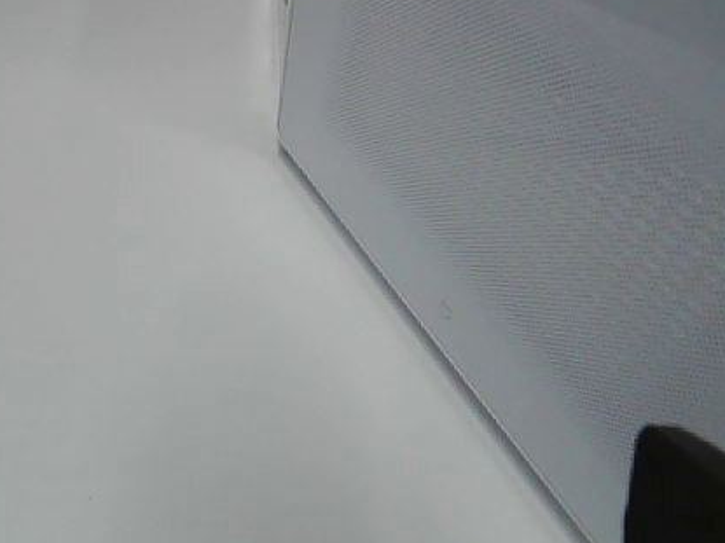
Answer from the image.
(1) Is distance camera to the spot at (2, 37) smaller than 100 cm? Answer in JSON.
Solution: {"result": true}
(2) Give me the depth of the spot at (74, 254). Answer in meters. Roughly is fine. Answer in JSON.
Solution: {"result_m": 0.47}
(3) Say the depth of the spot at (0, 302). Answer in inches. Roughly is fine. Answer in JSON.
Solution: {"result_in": 17}
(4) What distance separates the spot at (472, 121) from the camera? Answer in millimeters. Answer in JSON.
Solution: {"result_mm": 366}
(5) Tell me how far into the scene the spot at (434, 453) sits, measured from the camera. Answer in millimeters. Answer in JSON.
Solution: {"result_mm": 419}
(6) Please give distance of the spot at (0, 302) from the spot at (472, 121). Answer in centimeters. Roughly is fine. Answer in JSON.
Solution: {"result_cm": 26}
